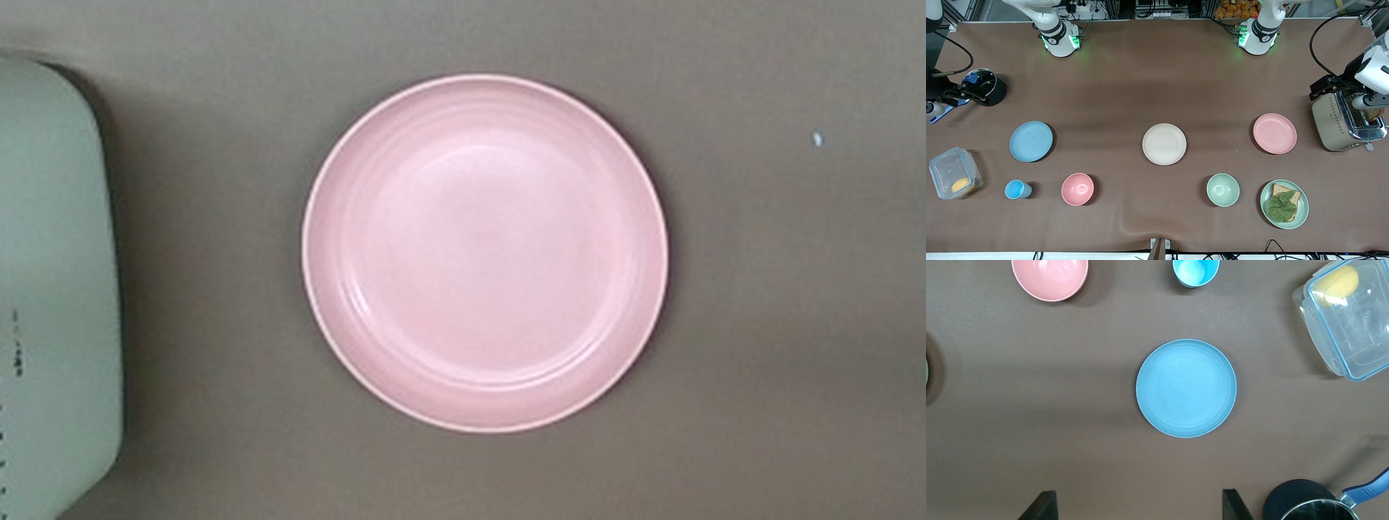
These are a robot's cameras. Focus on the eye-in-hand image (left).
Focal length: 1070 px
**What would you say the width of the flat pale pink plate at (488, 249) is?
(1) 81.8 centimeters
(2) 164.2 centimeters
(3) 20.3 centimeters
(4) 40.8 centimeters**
(3) 20.3 centimeters

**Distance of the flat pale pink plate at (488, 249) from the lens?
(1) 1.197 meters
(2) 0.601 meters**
(2) 0.601 meters

